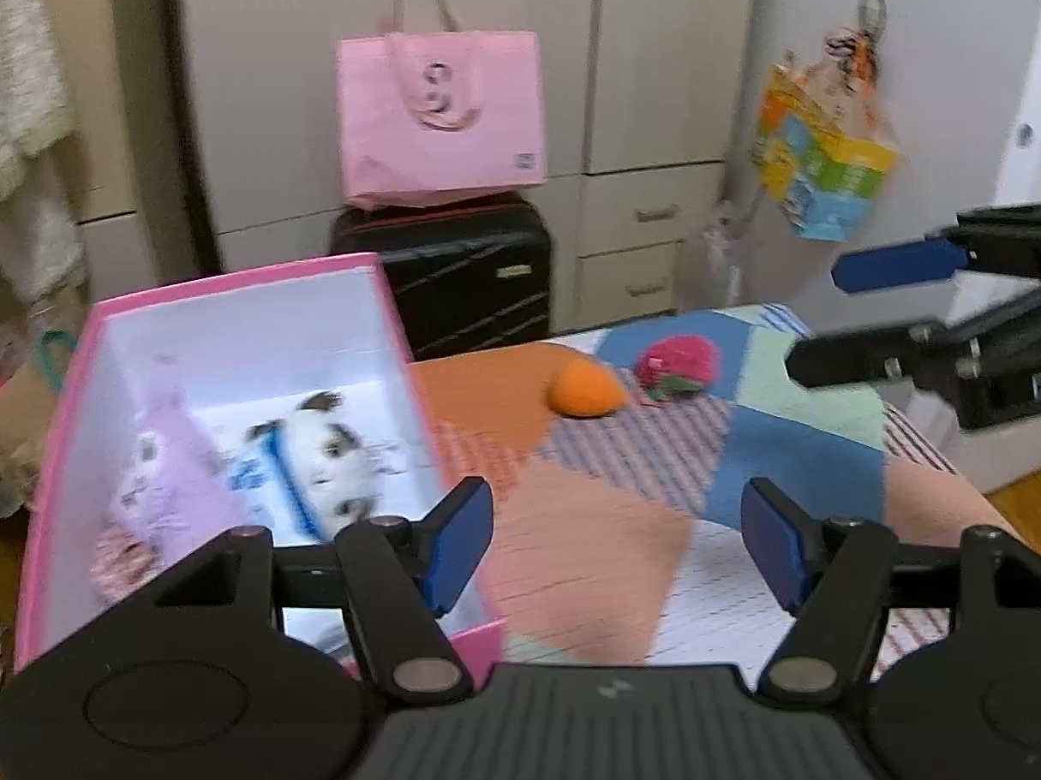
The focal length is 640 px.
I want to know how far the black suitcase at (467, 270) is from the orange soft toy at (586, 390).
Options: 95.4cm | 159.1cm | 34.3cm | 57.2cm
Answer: 57.2cm
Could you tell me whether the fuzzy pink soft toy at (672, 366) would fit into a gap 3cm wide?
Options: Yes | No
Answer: No
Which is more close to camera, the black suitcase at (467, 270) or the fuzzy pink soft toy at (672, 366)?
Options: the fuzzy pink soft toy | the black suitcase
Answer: the fuzzy pink soft toy
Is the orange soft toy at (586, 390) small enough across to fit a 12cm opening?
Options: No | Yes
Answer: Yes
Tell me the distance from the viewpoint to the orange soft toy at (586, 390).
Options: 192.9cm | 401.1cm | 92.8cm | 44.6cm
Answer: 44.6cm
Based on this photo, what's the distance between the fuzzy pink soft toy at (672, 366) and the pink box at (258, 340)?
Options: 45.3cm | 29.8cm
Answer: 29.8cm
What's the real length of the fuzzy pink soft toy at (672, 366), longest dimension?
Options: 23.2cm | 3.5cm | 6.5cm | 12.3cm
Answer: 6.5cm
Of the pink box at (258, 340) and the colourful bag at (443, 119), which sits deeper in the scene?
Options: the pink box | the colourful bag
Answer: the colourful bag
